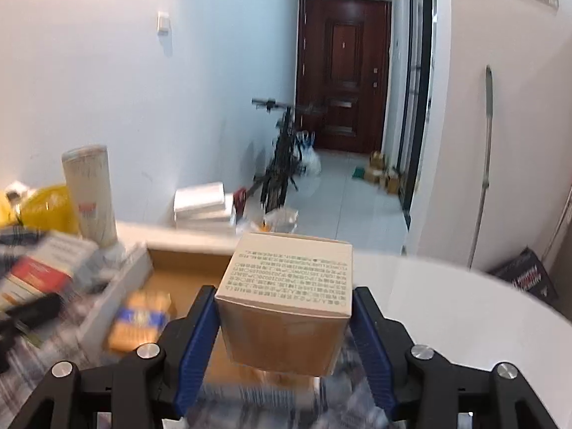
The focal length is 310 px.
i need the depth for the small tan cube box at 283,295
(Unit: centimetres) approx. 10.6 centimetres
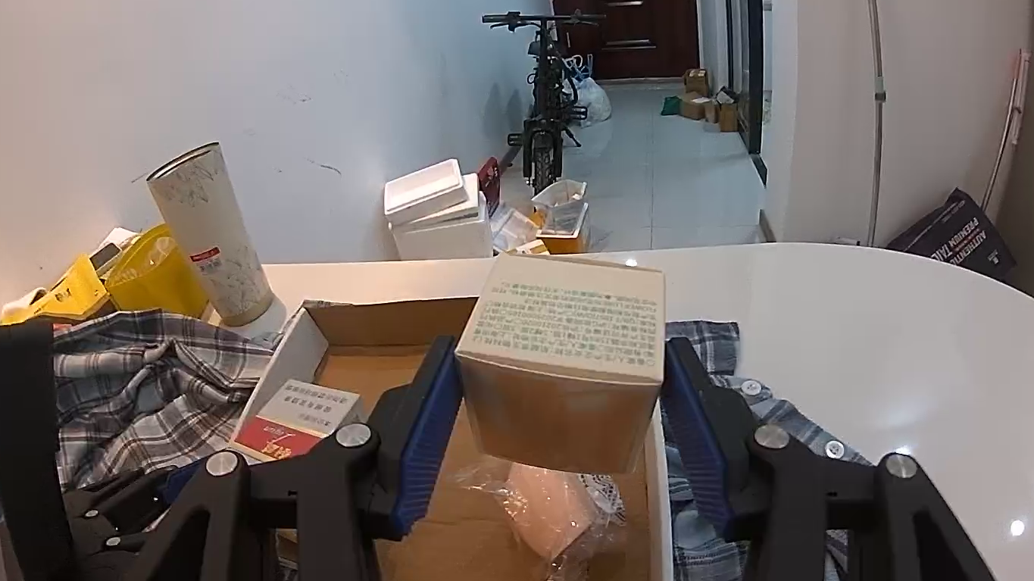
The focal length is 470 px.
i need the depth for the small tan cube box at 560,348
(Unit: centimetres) approx. 10.5 centimetres
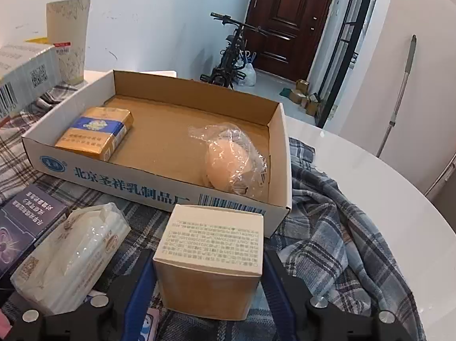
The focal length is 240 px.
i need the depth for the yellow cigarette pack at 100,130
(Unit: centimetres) approx. 22.3 centimetres
